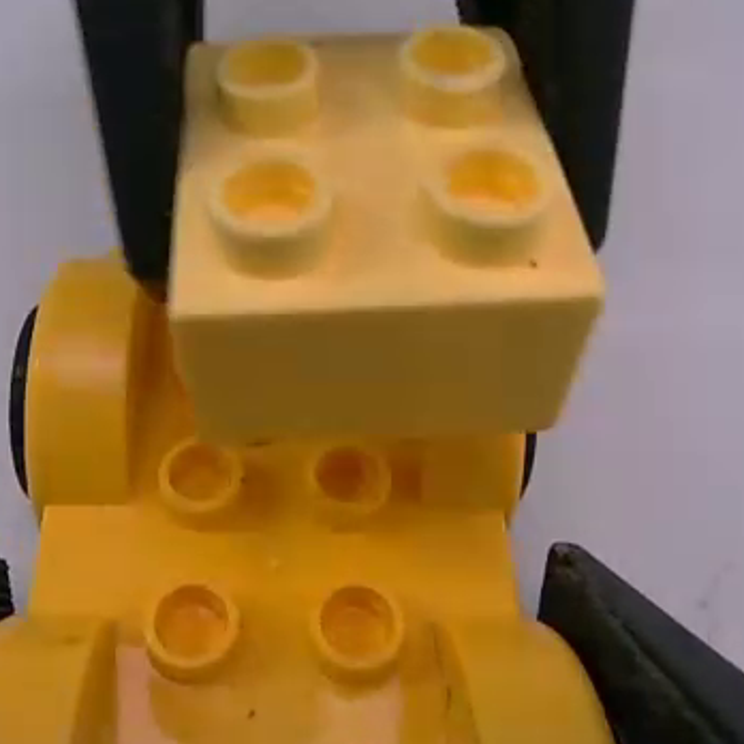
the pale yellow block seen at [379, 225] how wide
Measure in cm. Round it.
About 3 centimeters
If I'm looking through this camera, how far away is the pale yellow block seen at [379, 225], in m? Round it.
About 0.07 meters
